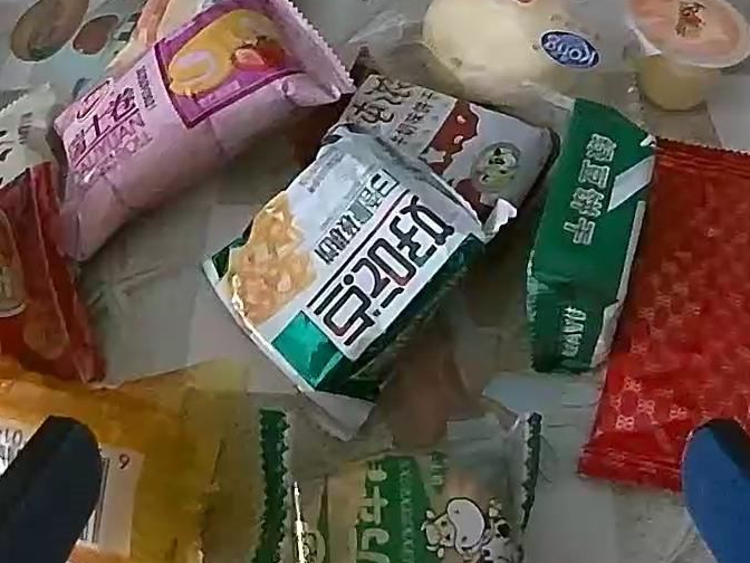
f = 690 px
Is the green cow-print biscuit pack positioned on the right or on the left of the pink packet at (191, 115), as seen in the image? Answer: right
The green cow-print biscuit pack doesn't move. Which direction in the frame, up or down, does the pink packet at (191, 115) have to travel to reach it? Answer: down
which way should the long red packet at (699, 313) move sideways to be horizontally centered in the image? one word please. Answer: left
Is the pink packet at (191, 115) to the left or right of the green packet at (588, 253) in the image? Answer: left
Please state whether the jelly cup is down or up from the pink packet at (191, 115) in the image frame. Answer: up
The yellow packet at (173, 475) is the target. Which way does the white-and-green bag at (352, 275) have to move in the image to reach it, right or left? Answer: left
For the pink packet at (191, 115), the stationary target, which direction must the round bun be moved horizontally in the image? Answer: left
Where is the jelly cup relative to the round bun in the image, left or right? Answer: right
